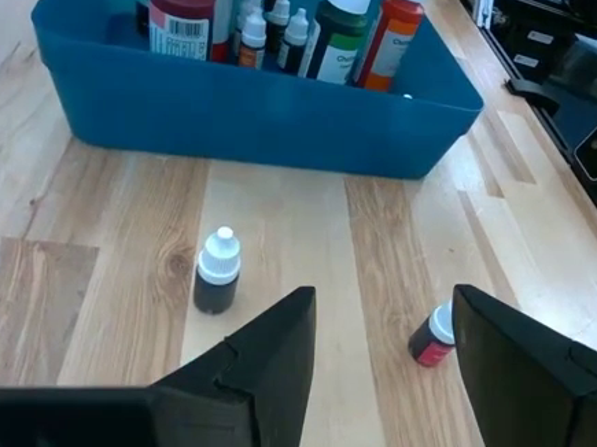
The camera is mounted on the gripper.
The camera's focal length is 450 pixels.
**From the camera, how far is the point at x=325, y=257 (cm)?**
25.6 cm

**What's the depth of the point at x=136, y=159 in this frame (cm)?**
27.5 cm

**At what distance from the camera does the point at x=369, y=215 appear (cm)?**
28.8 cm

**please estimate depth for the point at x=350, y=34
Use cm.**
28.8 cm

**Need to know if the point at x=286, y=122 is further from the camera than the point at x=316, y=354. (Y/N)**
Y

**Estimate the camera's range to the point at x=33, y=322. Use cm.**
19.6 cm

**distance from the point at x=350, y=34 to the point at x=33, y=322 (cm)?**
23.7 cm

